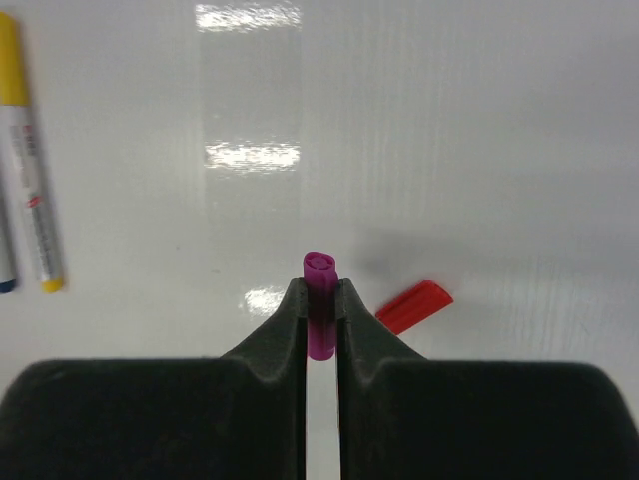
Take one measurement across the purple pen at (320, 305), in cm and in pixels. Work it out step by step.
Physical span ≈ 3.9 cm
Opposite edges: (320, 253), (320, 360)
Apparent span = 360 − 253 = 107 px
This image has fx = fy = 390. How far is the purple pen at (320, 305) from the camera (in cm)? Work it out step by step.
Depth = focal length × physical span / apparent span = 390 × 3.9 / 107 = 14.2 cm
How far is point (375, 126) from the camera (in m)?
0.169
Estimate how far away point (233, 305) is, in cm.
20.6
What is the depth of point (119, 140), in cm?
19.5
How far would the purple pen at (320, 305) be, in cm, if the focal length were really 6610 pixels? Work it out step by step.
Depth = focal length × physical span / apparent span = 6610 × 3.9 / 107 = 240.9 cm
